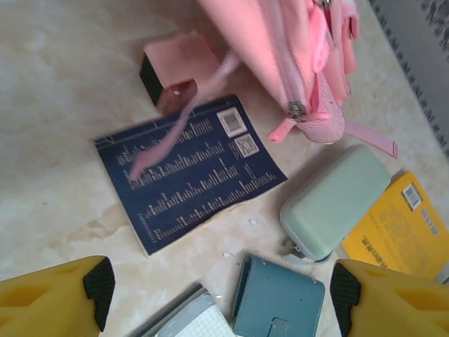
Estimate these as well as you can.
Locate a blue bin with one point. not visible
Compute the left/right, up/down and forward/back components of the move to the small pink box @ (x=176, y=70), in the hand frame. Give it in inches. left: 1.8; up: 1.6; forward: 8.9
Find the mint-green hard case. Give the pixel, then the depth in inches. (x=333, y=203), 13.1 inches
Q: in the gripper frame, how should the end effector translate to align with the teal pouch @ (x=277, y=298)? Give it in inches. right: 2.4; down: 7.3
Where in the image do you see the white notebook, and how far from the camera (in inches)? (x=193, y=319), 10.5 inches
